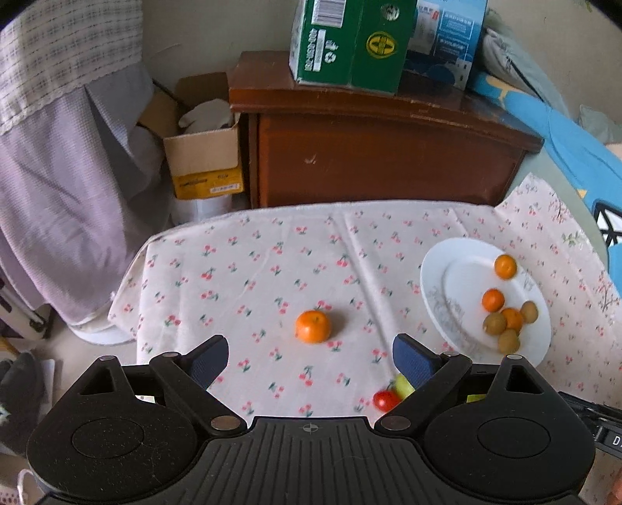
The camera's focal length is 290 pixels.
**Question:** what depth is the surface at (421, 334) at
**Answer:** Around 28.4 cm

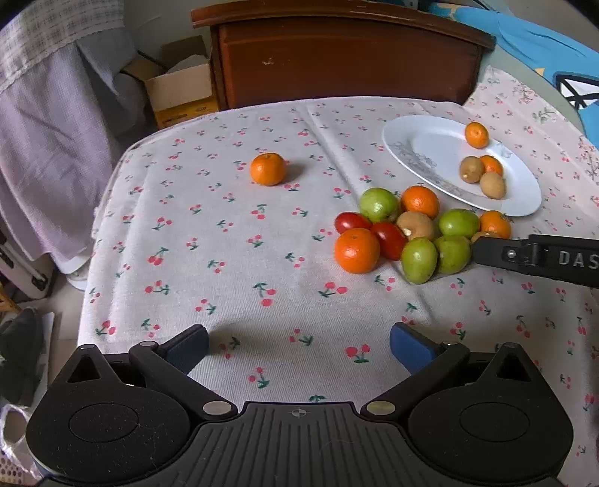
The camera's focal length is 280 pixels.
**Question:** what depth is the surface at (454, 311) at
**Answer:** Around 16.1 cm

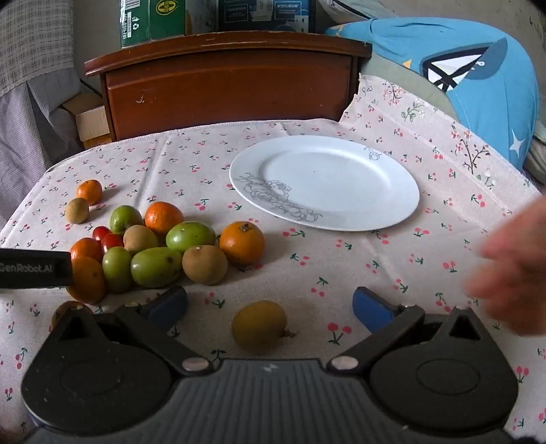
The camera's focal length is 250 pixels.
**Question:** what depth is the surface at (165, 71) at
**Answer:** Around 33.0 cm

